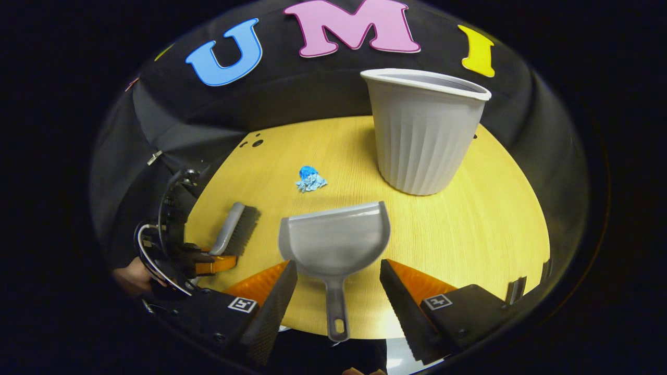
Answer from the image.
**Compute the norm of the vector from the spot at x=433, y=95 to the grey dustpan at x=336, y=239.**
approx 11.4 in

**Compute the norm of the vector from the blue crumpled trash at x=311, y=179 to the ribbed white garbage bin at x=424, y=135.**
approx 10.6 in

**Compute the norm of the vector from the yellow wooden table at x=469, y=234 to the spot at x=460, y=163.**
approx 6.5 in

